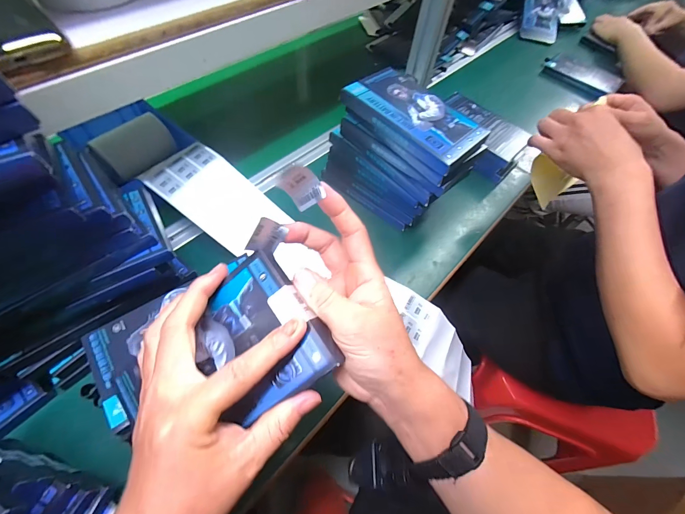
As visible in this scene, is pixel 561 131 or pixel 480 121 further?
pixel 480 121

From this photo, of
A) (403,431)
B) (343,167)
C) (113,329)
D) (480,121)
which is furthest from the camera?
(480,121)

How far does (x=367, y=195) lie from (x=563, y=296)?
36.9 centimetres

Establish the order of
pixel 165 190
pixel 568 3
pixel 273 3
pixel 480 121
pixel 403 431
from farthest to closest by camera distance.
pixel 568 3 → pixel 480 121 → pixel 165 190 → pixel 273 3 → pixel 403 431

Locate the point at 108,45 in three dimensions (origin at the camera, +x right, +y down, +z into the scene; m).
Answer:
(-0.208, -0.188, 0.278)

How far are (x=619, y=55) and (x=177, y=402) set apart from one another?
3.655ft

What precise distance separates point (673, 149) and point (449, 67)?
433 mm

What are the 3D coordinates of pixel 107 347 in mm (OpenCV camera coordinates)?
(-211, 82, 281)

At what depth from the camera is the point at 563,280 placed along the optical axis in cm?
52.4

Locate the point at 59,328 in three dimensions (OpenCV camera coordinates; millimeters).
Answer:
(-271, 68, 300)

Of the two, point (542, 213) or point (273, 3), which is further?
point (542, 213)

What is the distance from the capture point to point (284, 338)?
19.1cm

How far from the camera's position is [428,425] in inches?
8.74

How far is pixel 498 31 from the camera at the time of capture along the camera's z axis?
0.810 meters

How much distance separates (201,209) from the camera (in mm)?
420

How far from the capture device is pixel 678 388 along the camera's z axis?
303mm

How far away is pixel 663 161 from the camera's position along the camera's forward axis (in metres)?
0.491

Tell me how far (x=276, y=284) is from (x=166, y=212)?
0.331 metres

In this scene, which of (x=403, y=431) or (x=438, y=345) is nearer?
(x=403, y=431)

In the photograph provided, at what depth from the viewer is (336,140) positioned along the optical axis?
0.452 metres

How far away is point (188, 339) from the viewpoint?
0.640ft

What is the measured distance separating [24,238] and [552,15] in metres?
1.155

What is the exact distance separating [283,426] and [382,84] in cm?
38.9
